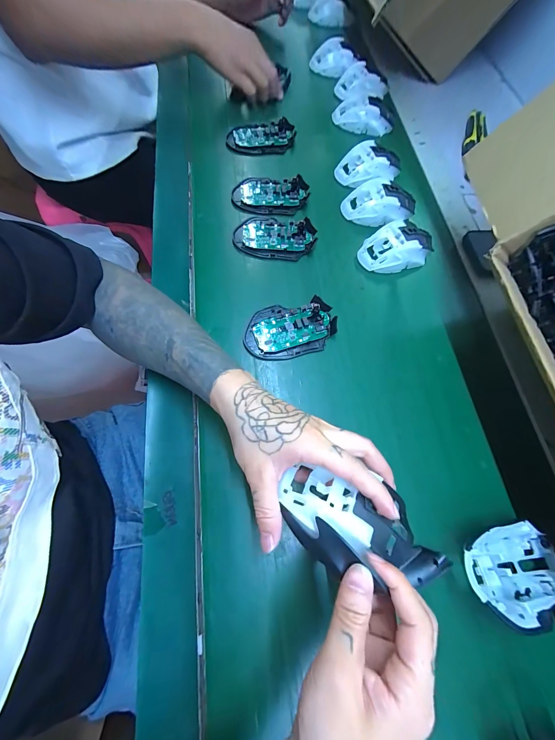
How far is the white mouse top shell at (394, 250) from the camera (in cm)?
41.2
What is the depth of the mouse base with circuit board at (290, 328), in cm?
35.9
